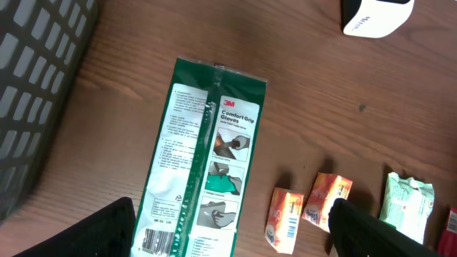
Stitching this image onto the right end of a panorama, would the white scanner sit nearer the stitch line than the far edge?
no
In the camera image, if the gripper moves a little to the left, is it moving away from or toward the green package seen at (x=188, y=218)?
toward
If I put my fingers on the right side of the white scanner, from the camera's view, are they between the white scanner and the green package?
no
